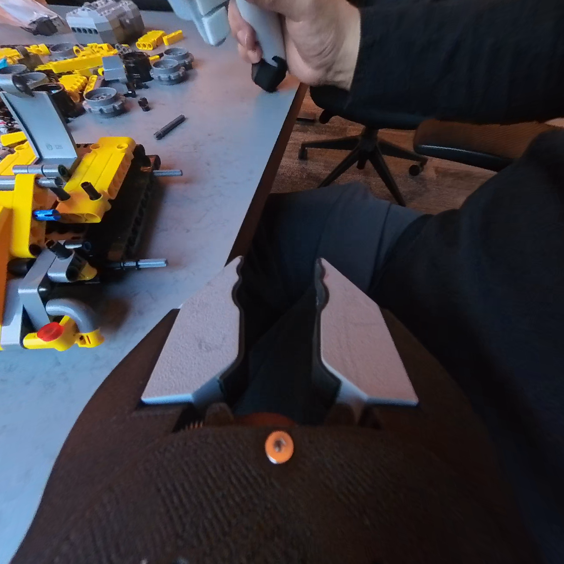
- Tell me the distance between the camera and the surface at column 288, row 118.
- About 246 mm from the camera.
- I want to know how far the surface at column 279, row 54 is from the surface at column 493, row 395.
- Around 331 mm, point to point.
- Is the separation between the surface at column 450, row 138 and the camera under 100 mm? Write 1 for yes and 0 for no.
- 0
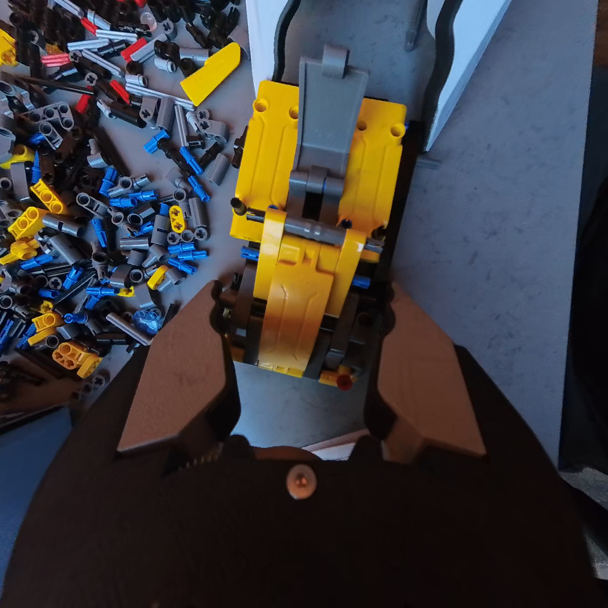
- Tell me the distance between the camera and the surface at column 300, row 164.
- About 112 mm from the camera.
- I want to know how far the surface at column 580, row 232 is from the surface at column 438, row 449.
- Around 309 mm, point to point.
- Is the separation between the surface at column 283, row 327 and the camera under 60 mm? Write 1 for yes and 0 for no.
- 0
